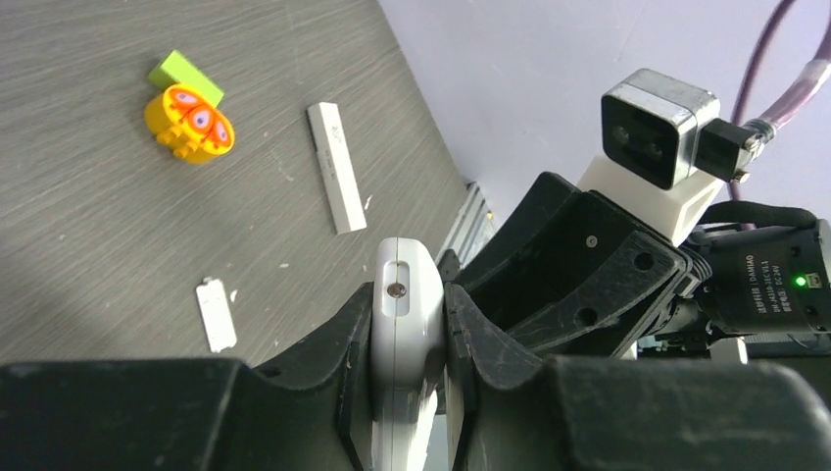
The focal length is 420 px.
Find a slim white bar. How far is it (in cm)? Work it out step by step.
Location: (324, 117)
Endpoints: (320, 103), (352, 230)
Apparent size = sqrt((352 - 320)**2 + (230 - 103)**2) = 131 px
Real size ~ 15.0 cm
Depth = focal length * real size / apparent size = 420 * 15.0 / 131 = 48.1 cm
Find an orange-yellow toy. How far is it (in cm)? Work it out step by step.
Location: (188, 127)
Endpoints: (170, 147), (209, 105)
Apparent size = sqrt((209 - 170)**2 + (147 - 105)**2) = 57 px
Real size ~ 4.7 cm
Depth = focal length * real size / apparent size = 420 * 4.7 / 57 = 34.6 cm
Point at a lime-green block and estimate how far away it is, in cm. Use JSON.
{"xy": [174, 71], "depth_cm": 34.1}
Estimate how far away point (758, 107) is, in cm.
61.8
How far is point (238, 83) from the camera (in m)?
0.423
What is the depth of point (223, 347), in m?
0.357
